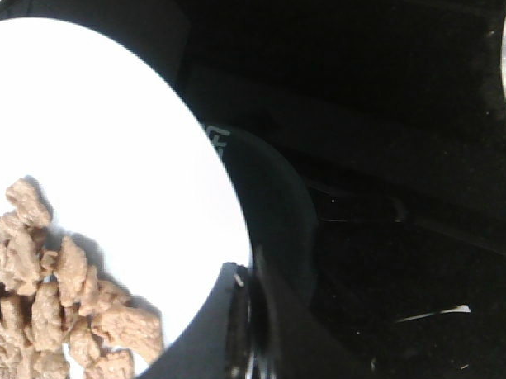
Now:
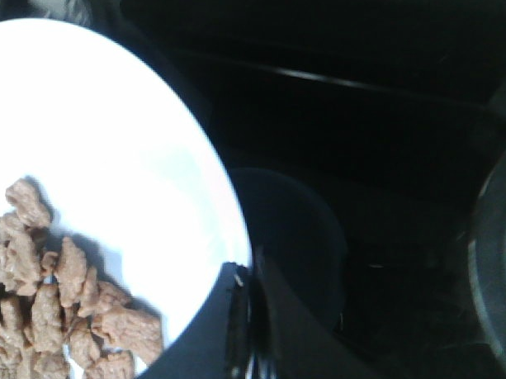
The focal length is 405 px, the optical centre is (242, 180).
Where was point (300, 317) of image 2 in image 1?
on the gripper
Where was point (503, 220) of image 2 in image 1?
out of view
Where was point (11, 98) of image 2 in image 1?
out of view
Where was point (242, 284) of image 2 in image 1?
on the gripper
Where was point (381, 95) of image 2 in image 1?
out of view
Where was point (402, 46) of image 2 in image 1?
out of view
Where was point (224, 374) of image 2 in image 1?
on the gripper
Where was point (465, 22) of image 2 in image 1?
out of view
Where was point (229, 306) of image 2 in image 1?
on the gripper
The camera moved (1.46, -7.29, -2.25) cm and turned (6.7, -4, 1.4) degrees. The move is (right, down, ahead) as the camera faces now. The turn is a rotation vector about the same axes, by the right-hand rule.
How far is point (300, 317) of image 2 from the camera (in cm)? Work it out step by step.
In image 1: it moves with the camera, so can't triangulate
Estimated depth ≈ 8.2 cm
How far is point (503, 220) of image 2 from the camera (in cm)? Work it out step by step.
In image 1: out of view, so can't triangulate
Estimated depth ≈ 18.8 cm
